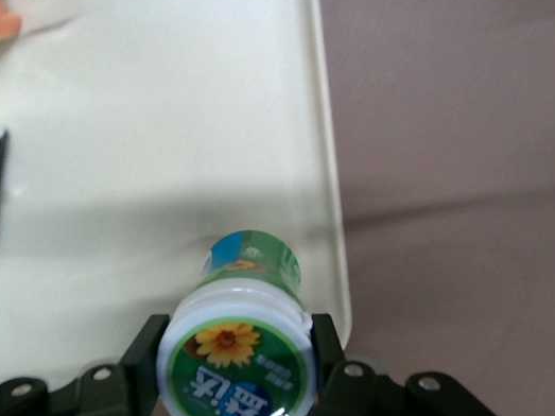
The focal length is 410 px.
1. the camera and the surface at (416,206) less than 50cm apart?
Yep.
2. dist the tray at (159,146) to the surface at (410,361)? Give it in centimeters.
18.6cm.
3. Which is the more distant of the green gum at (238,363) and the tray at (159,146)?
The tray.
4. Estimate depth: the surface at (275,393). Give it in centimeters.
13.1cm.
5. What is the true 3D distance from the green gum at (238,363) to the surface at (275,393)? Give it in centimeters.
1.5cm.
